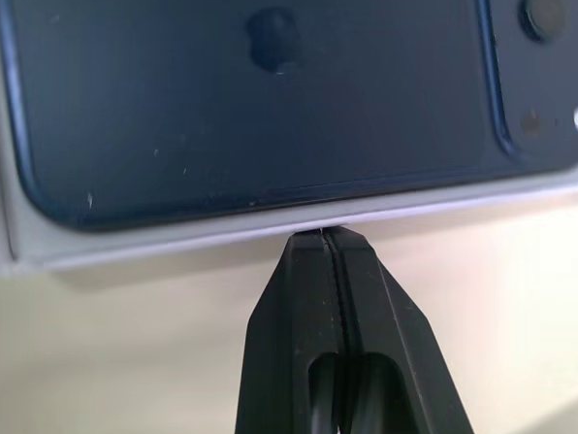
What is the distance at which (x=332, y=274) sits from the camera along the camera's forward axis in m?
0.072

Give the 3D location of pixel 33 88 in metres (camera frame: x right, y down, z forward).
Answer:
(-0.053, -0.027, 0.078)

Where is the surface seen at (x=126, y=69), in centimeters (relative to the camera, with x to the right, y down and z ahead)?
(-3.5, -3.2, 8.2)

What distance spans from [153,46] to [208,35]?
0.012 m

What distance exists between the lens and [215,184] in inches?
3.40

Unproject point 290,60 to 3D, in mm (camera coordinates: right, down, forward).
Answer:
(0, -37, 89)

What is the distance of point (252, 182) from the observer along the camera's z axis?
88mm

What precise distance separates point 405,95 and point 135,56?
0.066m

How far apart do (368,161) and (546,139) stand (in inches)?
2.45

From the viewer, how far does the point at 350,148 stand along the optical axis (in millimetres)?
94

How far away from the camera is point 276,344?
0.059 m

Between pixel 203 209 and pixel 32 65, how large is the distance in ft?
0.151

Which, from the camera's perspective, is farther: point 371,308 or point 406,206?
point 406,206

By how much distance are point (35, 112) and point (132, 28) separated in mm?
27

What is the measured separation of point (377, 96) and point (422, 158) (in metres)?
0.021

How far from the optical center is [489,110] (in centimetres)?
10.8

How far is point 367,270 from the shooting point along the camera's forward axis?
7.1 cm

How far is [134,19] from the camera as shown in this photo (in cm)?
8.2

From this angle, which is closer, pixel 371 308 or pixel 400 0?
pixel 371 308

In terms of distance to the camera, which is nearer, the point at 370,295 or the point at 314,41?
the point at 370,295

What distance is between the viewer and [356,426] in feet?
0.204
